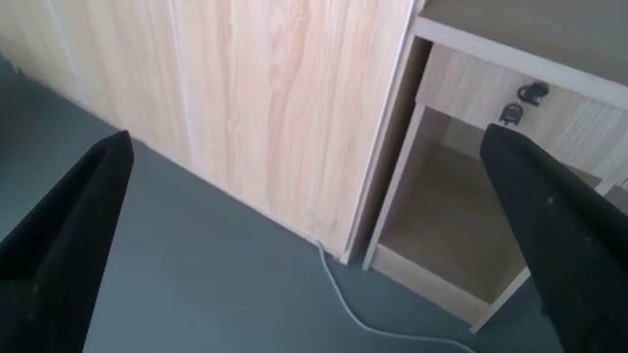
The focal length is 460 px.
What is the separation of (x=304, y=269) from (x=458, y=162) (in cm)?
46.3

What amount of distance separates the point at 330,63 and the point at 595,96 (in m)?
0.338

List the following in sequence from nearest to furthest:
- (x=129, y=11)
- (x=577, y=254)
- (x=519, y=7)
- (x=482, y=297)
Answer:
(x=577, y=254), (x=519, y=7), (x=129, y=11), (x=482, y=297)

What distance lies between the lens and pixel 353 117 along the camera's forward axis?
2.463 feet

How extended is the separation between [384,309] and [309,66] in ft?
1.929

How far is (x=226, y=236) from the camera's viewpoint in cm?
109.3

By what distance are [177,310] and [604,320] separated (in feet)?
3.255

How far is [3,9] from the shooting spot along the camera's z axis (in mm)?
1061

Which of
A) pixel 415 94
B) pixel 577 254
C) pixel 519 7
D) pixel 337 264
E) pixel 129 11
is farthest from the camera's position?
pixel 337 264

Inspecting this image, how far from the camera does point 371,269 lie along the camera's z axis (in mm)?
1088

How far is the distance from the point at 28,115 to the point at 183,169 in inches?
19.07

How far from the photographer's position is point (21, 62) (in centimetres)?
119.8

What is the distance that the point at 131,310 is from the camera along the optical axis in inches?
38.10

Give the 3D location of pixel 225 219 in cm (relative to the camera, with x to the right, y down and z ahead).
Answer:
(-22.0, 10.8, 111.8)

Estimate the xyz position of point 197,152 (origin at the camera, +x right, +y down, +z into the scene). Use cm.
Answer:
(-27.2, -5.4, 104.1)

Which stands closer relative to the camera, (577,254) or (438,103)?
(577,254)

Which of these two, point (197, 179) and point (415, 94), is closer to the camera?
point (415, 94)

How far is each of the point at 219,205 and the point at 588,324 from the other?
3.564ft

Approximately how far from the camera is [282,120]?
828 millimetres

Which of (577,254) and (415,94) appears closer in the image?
(577,254)

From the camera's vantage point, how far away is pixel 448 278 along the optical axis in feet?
3.246

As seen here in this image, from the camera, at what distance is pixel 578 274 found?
3.85 inches

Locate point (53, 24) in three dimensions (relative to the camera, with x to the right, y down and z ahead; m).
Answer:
(-0.608, -0.356, 0.994)
